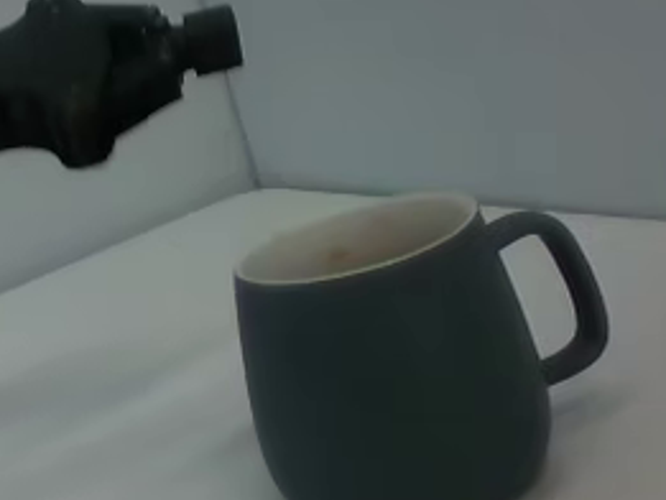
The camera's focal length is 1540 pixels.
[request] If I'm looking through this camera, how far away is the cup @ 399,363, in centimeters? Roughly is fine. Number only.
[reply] 47
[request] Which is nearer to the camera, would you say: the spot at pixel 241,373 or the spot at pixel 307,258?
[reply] spot at pixel 307,258
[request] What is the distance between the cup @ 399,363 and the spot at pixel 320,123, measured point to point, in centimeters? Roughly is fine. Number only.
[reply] 44
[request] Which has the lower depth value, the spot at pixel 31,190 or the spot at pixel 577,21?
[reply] spot at pixel 577,21
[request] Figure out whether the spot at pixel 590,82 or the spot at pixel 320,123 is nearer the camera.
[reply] spot at pixel 590,82
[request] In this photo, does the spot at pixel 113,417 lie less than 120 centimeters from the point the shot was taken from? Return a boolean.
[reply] True
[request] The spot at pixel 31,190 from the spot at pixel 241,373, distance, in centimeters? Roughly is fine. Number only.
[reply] 30
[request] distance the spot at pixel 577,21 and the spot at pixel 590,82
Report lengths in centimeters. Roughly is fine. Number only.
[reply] 3
